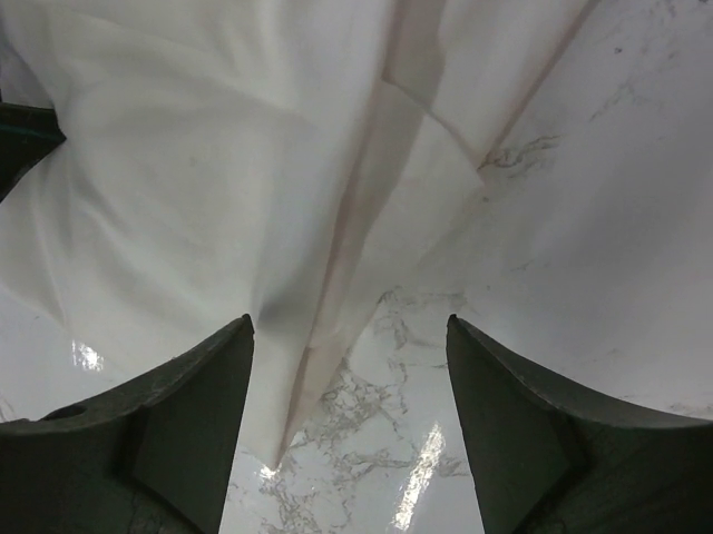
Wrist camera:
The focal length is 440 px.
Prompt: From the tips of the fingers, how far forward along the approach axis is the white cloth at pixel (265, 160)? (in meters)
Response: 0.060 meters

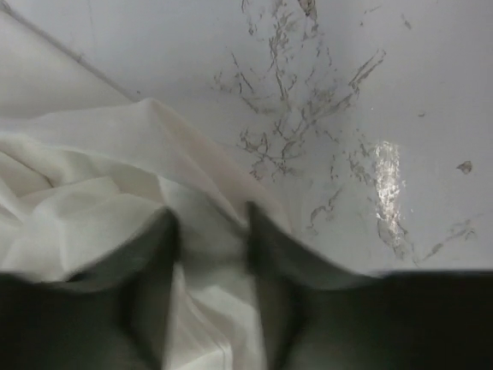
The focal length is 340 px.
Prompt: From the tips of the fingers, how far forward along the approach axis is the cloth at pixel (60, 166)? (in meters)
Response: 0.033 meters

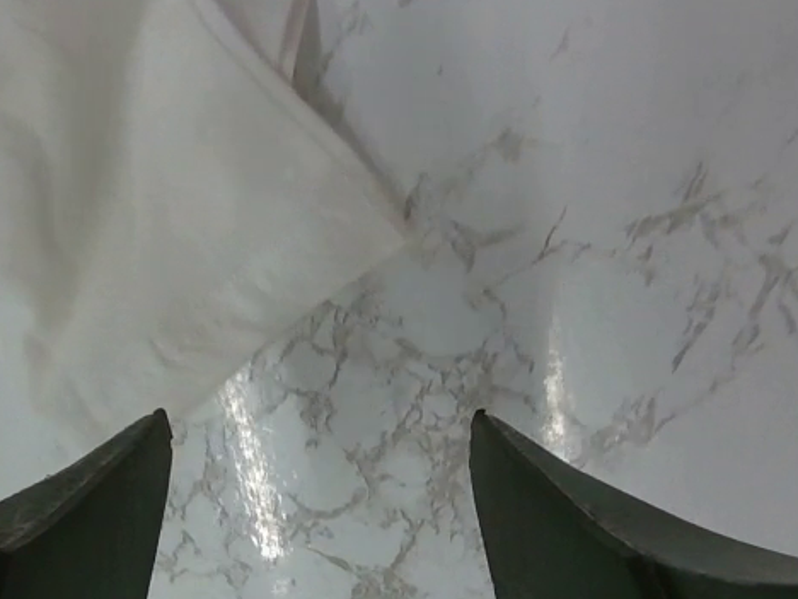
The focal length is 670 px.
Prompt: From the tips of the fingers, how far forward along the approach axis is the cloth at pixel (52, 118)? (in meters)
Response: 0.088 meters

